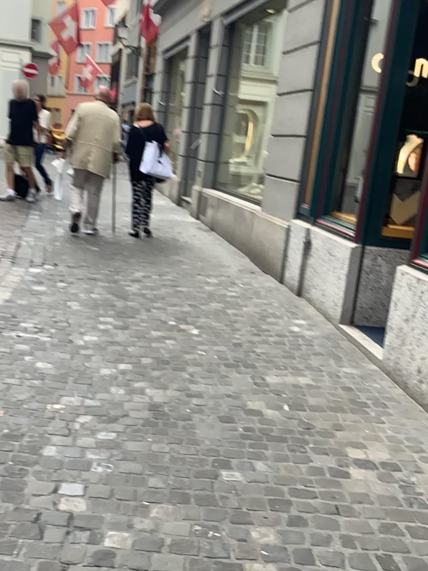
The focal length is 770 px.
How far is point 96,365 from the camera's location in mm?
4194

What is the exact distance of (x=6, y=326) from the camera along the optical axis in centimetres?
464

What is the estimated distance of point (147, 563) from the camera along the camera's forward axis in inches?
93.8

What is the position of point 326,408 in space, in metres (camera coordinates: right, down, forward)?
(0.58, 0.63, 3.94)

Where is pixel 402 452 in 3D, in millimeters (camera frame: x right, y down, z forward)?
(846, 750, 3470)

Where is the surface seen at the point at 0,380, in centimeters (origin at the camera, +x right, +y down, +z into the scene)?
(-106, 47, 377)

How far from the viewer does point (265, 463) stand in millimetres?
3221

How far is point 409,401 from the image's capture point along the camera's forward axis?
4.20m

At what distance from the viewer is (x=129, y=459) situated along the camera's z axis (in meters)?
3.11

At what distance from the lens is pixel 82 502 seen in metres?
2.71

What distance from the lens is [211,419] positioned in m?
3.64

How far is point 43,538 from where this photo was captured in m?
2.44
